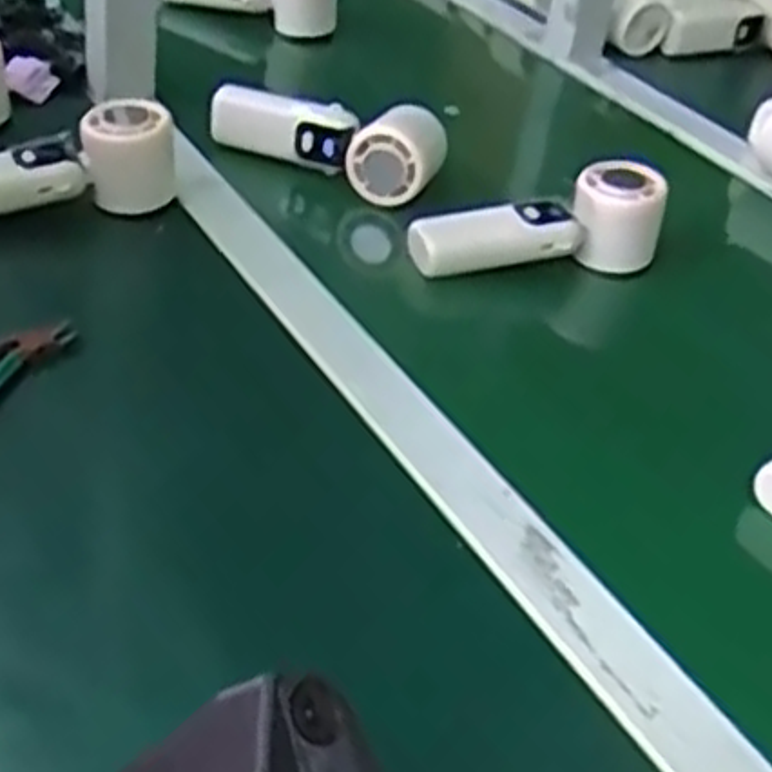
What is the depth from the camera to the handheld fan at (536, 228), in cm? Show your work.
Edges: (407, 227), (661, 223)
True size parallel to the image plane ~ 16.3 cm
Size in the image = sqrt((661 - 407)**2 + (227 - 223)**2) = 254 px
Focal length ~ 1150 px
Distance from the camera = focal length * true size / size in the image = 1150 * 16.3 / 254 = 73.8 cm
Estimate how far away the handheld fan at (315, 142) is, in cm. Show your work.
Edges: (210, 132), (445, 160)
True size parallel to the image plane ~ 16.7 cm
Size in the image = sqrt((445 - 210)**2 + (160 - 132)**2) = 237 px
Distance from the camera = focal length * true size / size in the image = 1150 * 16.7 / 237 = 81.0 cm
